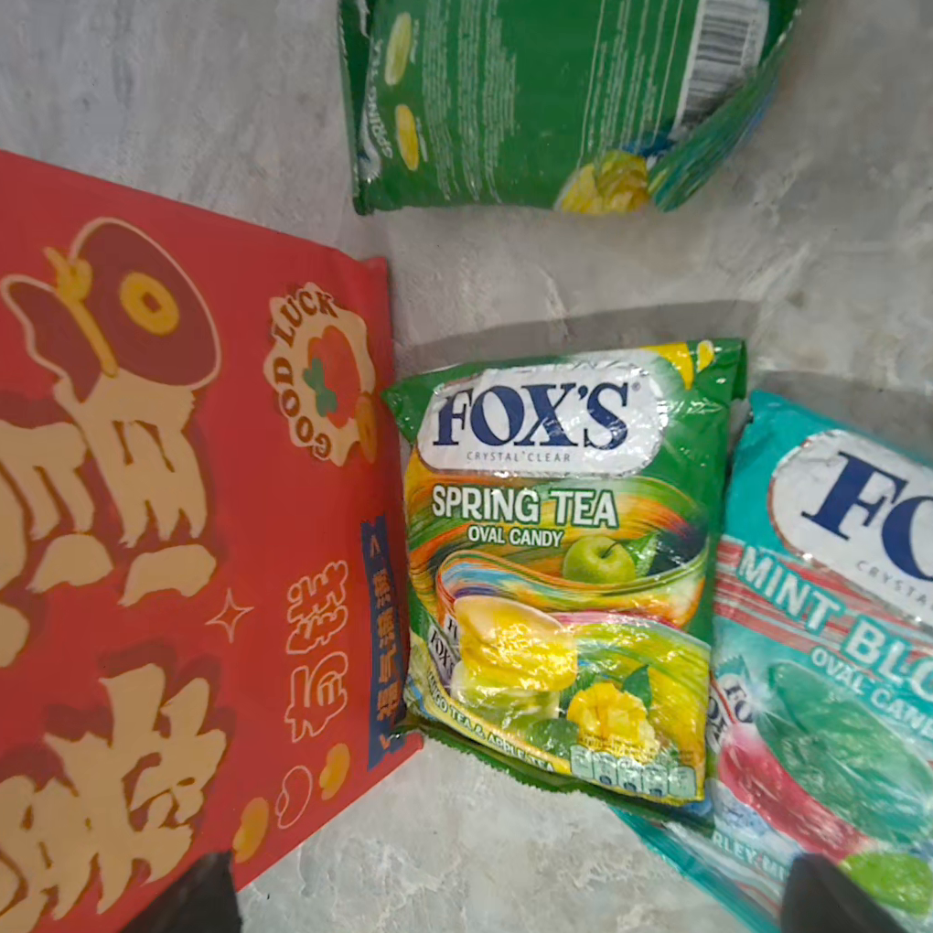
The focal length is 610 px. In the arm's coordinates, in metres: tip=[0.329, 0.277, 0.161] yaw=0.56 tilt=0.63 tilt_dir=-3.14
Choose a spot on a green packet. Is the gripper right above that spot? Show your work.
Green packet: at (580, 101)
Going straight down, the gripper lands at: (696, 660)
Gap right in the image ~ -0.033 m
Gap up in the image ~ 0.149 m
Image right, in the arm's axes = (cos(yaw), sin(yaw)) = (cos(0.56), sin(0.56)) = (0.847, 0.531)
Image up, in the arm's axes = (-sin(yaw), cos(yaw)) = (-0.531, 0.847)
Move = gap right * image right + gap up * image up = -0.033 * (0.847, 0.531) + 0.149 * (-0.531, 0.847) = (-0.107, 0.109) m
Goal = tip + move = (0.329, 0.277) + (-0.107, 0.109) = (0.222, 0.386) m
Length of the move = sqrt((-0.107)**2 + 0.109**2) = 0.153 m
Lined up (within 0.02 m)? 0.153 >= 0.02, so no
